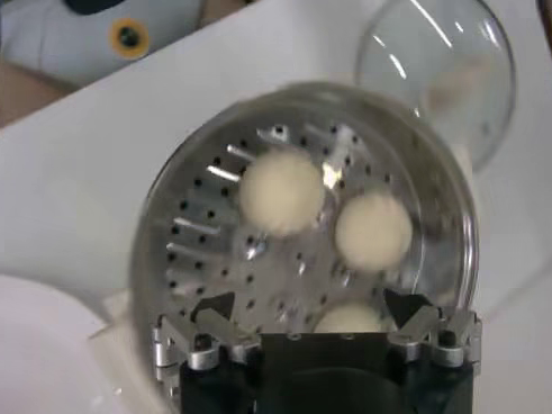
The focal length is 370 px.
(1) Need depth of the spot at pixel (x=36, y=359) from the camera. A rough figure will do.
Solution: 44 cm
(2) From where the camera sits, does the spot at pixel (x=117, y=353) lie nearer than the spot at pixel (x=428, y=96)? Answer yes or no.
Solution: Yes
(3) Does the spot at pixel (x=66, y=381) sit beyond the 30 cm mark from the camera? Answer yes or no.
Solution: Yes
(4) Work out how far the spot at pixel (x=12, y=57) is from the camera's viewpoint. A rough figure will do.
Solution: 86 cm
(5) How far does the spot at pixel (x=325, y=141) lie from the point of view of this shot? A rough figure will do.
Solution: 35 cm
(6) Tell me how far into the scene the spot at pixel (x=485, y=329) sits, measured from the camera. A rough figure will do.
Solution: 60 cm
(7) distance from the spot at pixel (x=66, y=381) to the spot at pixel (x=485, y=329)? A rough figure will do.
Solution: 63 cm
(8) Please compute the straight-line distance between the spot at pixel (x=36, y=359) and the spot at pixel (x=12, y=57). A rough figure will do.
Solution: 74 cm
